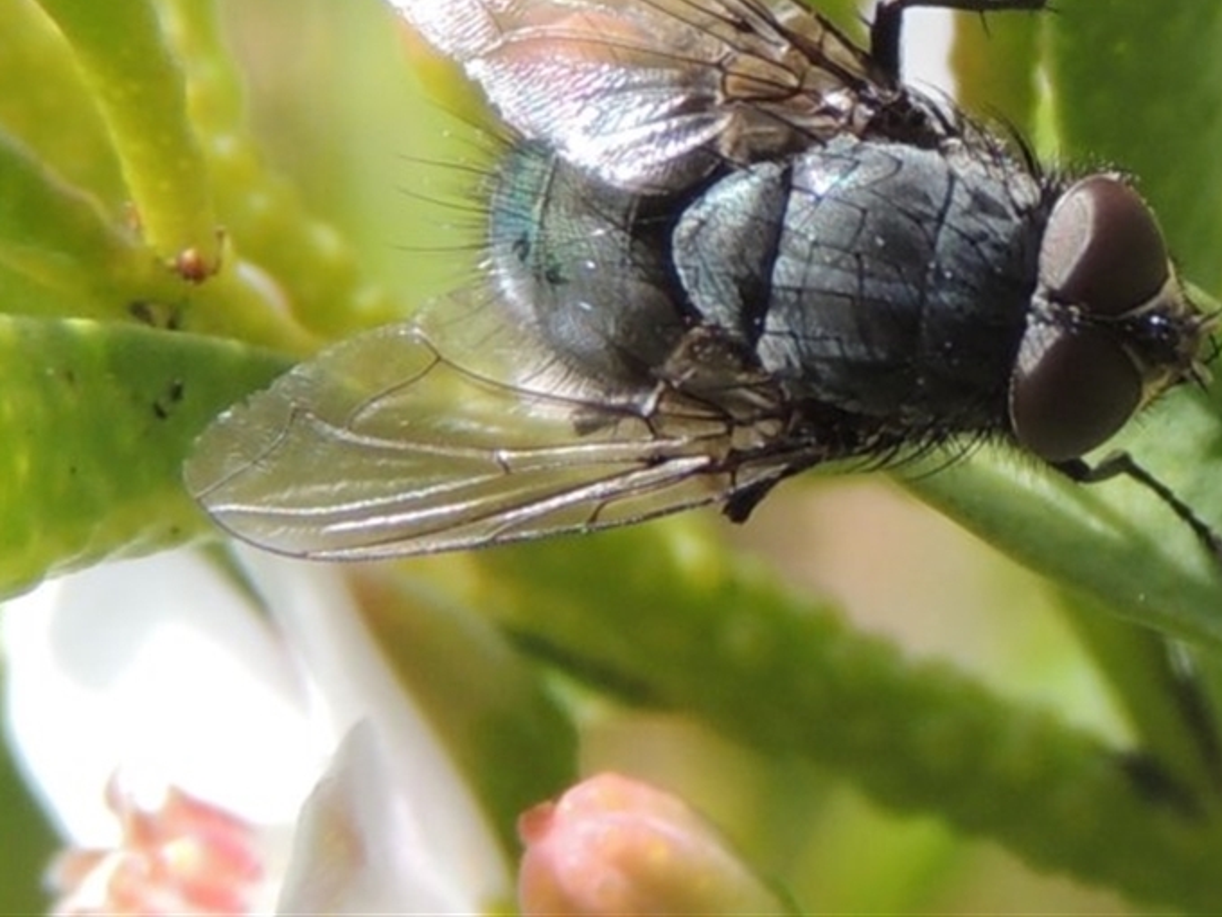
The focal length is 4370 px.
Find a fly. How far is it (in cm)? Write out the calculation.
Location: (689, 238)
Endpoints: (221, 418), (1206, 317)
Size in pixels = sqrt((1206 - 221)**2 + (418 - 317)**2) = 990 px
Real size ~ 1.0 cm
Depth = focal length * real size / size in pixels = 4370 * 1.0 / 990 = 4.4 cm
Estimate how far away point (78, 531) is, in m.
0.039
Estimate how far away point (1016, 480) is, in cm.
4.2
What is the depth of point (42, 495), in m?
0.039
